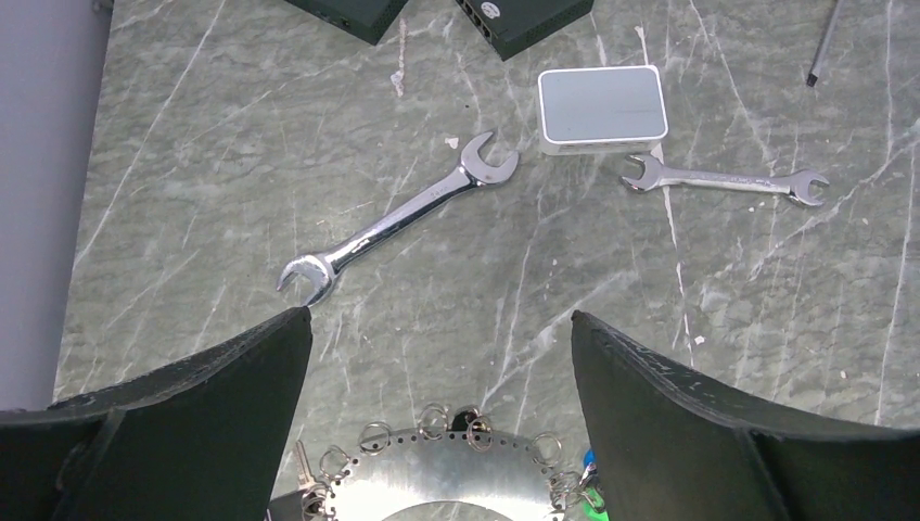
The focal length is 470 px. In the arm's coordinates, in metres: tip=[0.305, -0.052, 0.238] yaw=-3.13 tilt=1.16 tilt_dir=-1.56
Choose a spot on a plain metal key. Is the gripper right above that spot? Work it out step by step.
Plain metal key: pixel (302, 461)
Spot straight below the gripper: (449, 364)
Offset right in the picture ≈ -0.111 m
Offset up in the picture ≈ -0.073 m
Picture right, in the arm's axes = (cos(yaw), sin(yaw)) = (cos(-3.13), sin(-3.13)) = (-1.000, -0.012)
Picture up, in the arm's axes = (-sin(yaw), cos(yaw)) = (0.012, -1.000)
Move = offset right × picture right + offset up × picture up = -0.111 × (-1.000, -0.012) + (-0.073) × (0.012, -1.000) = (0.110, 0.074) m
Target = tip + move = (0.305, -0.052) + (0.110, 0.074) = (0.415, 0.022) m
Length of the move = √(0.110² + 0.074²) = 0.133 m
Lined up (within 0.02 m)? 0.133 ≥ 0.02, so no
